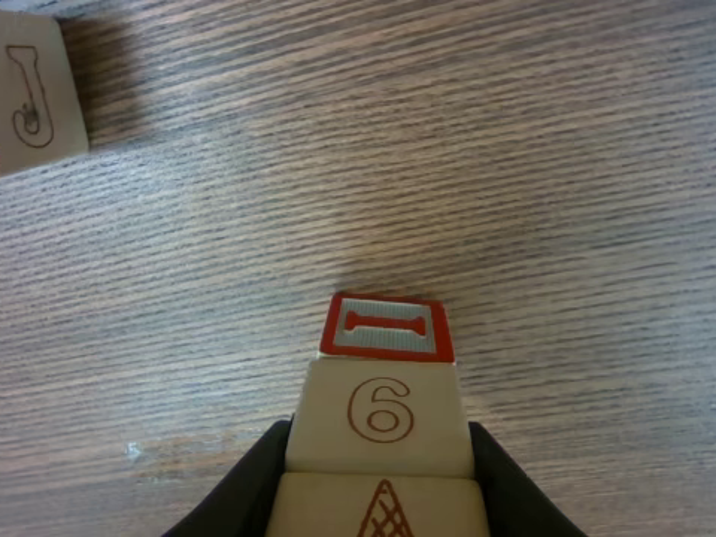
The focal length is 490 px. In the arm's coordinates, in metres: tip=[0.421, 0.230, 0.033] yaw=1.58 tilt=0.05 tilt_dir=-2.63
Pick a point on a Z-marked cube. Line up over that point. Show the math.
Z-marked cube: at (328, 506)
Going straight down, the gripper lands at: (383, 332)
Offset right in the picture ≈ -0.006 m
Offset up in the picture ≈ 0.009 m (as if seen from straight overhead; perspective puts the point's pixel below the landing spot)
Picture right, in the arm's axes = (cos(yaw), sin(yaw)) = (cos(1.58), sin(1.58)) = (-0.009, 1.000)
Picture up, in the arm's axes = (-sin(yaw), cos(yaw)) = (-1.000, -0.009)
Move = offset right × picture right + offset up × picture up = -0.006 × (-0.009, 1.000) + 0.009 × (-1.000, -0.009) = (-0.009, -0.006) m
Target = tip + move = (0.421, 0.230) + (-0.009, -0.006) = (0.412, 0.224) m
Length of the move = √((-0.009)² + (-0.006)²) = 0.011 m
Lined up to begin with (within 0.02 m)? 0.011 < 0.02, so yes
